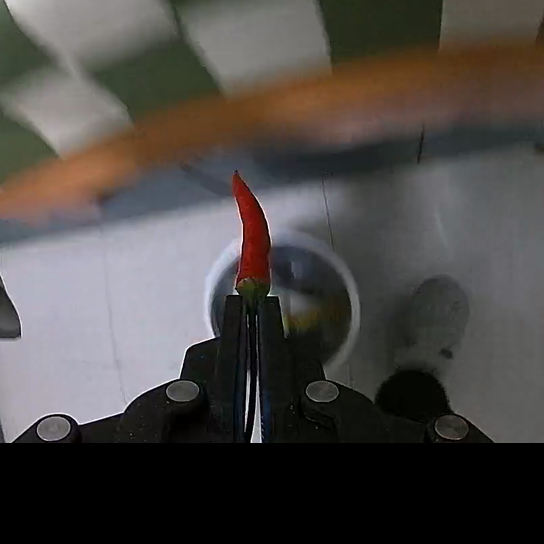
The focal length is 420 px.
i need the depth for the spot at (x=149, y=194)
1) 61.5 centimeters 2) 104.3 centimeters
1
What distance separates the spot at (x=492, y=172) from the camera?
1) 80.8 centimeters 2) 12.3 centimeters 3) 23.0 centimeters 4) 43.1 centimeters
1
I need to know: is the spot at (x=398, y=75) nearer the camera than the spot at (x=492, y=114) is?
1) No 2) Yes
2
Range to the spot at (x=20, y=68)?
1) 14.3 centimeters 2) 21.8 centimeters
2
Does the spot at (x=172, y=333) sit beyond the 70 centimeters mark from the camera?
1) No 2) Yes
2
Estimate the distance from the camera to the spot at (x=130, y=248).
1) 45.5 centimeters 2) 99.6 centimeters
2
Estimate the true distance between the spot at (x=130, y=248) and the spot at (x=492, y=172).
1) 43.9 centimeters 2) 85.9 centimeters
2
